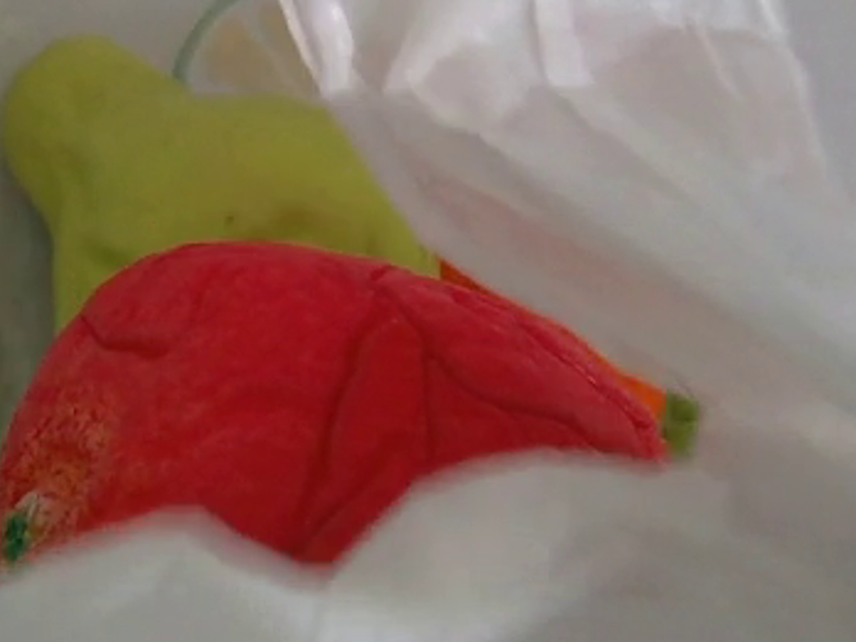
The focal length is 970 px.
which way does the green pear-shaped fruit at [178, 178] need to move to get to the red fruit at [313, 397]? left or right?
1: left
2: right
2
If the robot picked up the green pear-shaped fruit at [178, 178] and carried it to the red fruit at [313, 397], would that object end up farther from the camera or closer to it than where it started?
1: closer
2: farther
1
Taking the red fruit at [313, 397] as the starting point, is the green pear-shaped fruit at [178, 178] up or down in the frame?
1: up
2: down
1
